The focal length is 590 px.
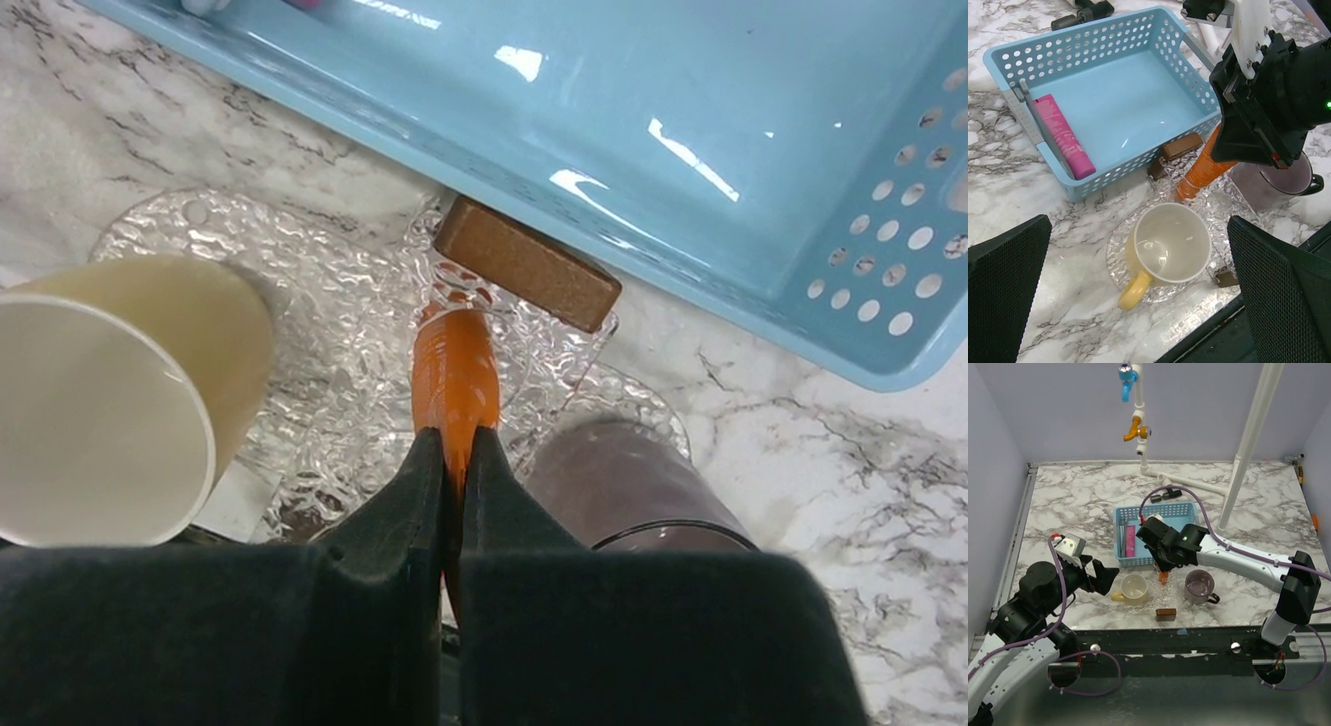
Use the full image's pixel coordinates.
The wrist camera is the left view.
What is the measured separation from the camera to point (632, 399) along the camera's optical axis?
0.933ft

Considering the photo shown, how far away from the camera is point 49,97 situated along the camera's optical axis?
0.22 meters

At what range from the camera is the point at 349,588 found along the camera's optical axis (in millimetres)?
42

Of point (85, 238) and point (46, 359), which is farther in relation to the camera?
point (85, 238)

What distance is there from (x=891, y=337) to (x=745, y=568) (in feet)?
0.70

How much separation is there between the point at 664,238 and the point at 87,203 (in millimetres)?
240

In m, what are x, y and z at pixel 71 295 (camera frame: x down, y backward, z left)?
(-0.018, -0.150, 0.107)

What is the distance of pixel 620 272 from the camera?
0.26 meters

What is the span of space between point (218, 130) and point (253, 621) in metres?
0.25

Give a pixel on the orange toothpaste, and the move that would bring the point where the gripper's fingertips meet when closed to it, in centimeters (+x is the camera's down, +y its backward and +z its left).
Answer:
[454,370], offset (-1.8, -1.4, 0.4)

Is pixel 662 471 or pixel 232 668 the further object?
pixel 662 471

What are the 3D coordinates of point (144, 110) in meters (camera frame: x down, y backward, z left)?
(-0.099, -0.227, 0.134)

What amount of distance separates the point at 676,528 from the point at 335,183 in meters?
0.19

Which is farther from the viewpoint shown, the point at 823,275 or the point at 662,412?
the point at 662,412

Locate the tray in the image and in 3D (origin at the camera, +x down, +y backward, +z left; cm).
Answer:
(340, 401), at (1.6, -27.5, 6.9)

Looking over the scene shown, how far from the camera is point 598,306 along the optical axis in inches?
7.37

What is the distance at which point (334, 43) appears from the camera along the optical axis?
22.3cm

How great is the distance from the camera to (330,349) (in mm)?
266

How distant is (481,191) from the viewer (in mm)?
166
